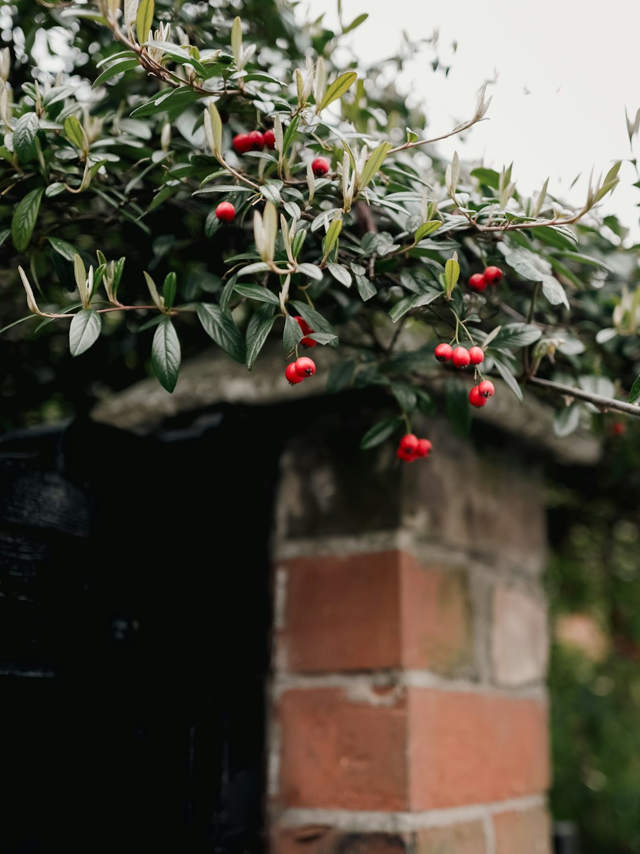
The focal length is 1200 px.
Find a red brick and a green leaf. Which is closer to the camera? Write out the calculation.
Red brick: at (475, 748), depth: about 71.2 cm
Green leaf: at (166, 354), depth: about 55.6 cm
Depths: 55.6 < 71.2
Answer: green leaf
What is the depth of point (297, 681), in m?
0.700
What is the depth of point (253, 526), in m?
0.722
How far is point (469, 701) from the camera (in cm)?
71.5
